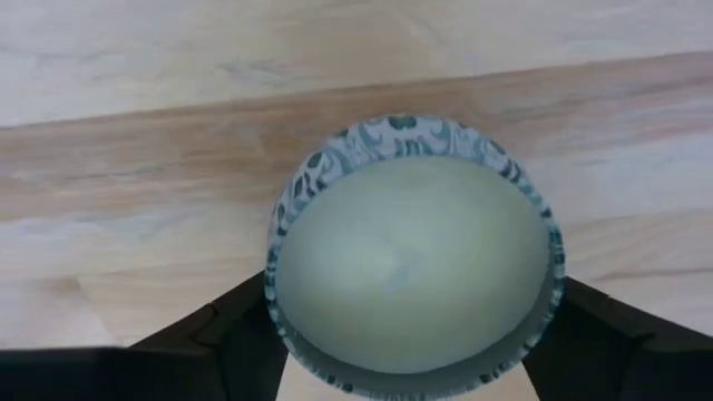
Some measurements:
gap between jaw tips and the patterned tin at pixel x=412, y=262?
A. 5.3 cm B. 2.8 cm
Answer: B. 2.8 cm
